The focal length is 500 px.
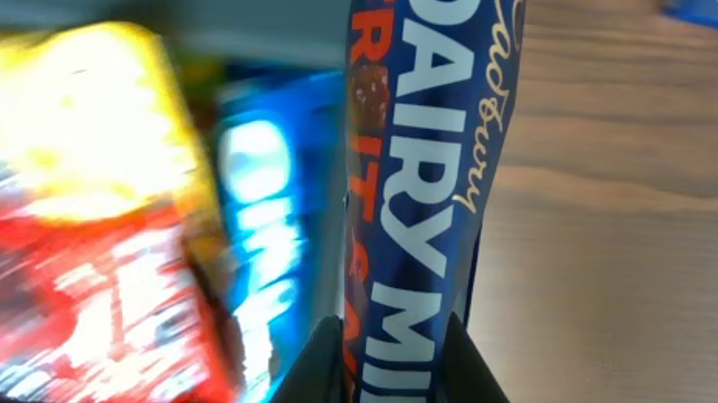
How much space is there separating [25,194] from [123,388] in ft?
0.307

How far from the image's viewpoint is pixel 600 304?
26.8 centimetres

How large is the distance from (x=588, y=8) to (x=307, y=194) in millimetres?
150

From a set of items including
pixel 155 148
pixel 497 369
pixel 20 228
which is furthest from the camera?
pixel 497 369

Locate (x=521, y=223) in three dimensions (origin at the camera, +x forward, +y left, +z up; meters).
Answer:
(0.255, -0.084, -0.011)

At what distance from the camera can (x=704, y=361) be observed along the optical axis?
275mm

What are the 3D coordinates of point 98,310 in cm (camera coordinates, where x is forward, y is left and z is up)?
(21.2, 10.6, -4.4)

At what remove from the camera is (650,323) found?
0.883 feet

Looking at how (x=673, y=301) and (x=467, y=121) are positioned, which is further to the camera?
(x=673, y=301)

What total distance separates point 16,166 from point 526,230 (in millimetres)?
227

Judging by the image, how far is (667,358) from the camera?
27.6 cm

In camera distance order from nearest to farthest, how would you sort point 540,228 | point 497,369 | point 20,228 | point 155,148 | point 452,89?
point 452,89 → point 155,148 → point 20,228 → point 540,228 → point 497,369

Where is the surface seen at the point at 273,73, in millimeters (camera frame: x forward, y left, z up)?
(184, 31, 47)

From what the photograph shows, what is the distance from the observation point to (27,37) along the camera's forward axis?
177mm

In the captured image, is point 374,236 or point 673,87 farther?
point 673,87

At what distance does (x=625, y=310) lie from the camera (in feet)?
0.878

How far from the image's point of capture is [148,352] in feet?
0.724

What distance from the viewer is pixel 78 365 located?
224 millimetres

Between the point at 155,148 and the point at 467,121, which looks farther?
the point at 155,148

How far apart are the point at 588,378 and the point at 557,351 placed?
0.087 feet

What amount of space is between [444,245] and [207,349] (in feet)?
0.613

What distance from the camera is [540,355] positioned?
0.282 metres

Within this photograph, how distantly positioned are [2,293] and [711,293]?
0.336 meters
